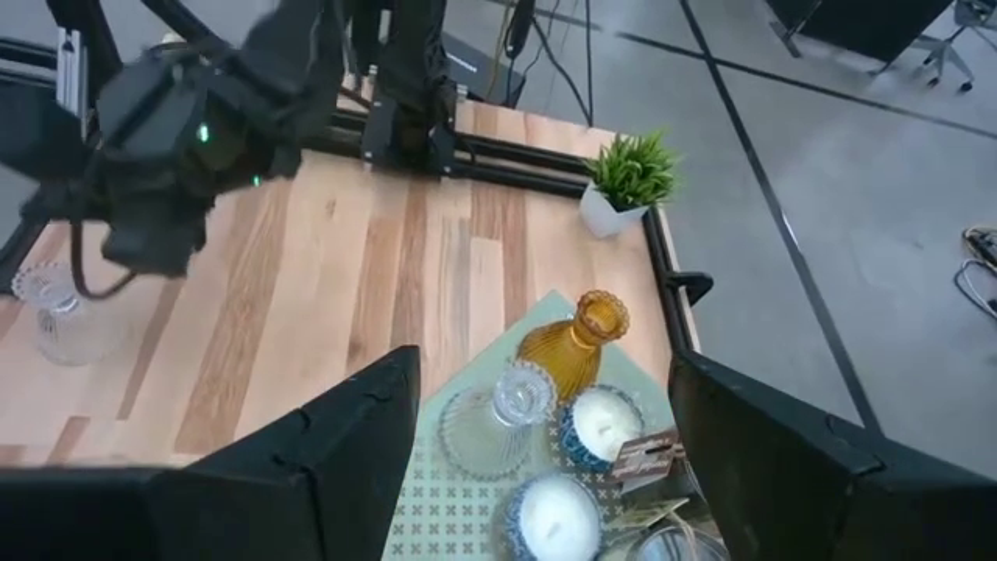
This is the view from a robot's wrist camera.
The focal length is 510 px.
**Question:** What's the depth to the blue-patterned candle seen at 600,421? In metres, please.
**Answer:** 0.364 m

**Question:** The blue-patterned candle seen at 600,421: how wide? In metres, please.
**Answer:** 0.044 m

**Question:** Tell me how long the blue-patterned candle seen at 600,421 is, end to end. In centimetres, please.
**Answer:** 6.4 cm

